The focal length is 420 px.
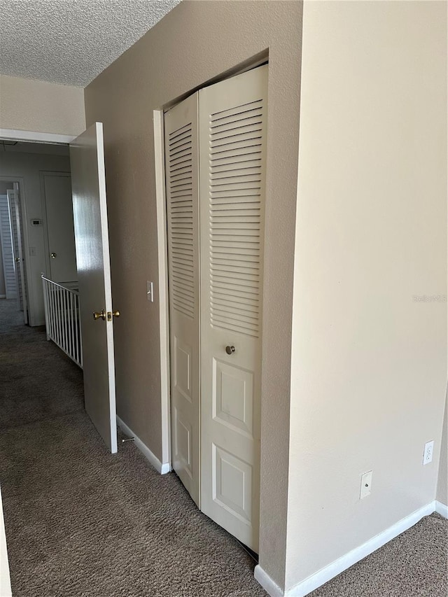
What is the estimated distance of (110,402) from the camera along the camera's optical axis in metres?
2.64

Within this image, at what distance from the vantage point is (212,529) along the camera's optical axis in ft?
6.67

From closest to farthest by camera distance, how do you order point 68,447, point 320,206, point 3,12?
point 320,206
point 3,12
point 68,447

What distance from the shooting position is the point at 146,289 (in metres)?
2.47

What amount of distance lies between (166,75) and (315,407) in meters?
1.69

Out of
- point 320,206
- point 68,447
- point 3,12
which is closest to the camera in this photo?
point 320,206

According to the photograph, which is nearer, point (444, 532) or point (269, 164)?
point (269, 164)

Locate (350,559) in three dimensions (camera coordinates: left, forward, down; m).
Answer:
(-0.54, 1.81, 1.11)

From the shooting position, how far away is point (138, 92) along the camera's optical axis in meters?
2.33

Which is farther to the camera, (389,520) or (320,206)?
(389,520)

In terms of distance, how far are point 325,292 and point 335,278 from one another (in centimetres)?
7

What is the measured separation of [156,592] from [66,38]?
2.63 meters

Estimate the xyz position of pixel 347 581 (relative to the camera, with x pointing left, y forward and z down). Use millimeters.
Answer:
(-503, 1727, 1155)

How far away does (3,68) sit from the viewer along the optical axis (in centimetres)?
263

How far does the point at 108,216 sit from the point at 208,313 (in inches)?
56.7

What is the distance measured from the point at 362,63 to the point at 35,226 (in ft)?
18.1

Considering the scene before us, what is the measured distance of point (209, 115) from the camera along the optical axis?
5.78 ft

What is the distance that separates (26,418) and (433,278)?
2948 mm

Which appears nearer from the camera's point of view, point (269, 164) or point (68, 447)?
point (269, 164)

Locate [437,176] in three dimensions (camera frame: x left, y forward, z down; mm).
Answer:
(-891, 1771, -509)

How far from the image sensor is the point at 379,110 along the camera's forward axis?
1521 millimetres

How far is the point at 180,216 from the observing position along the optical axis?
2109 mm

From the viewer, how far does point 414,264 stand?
5.85 feet
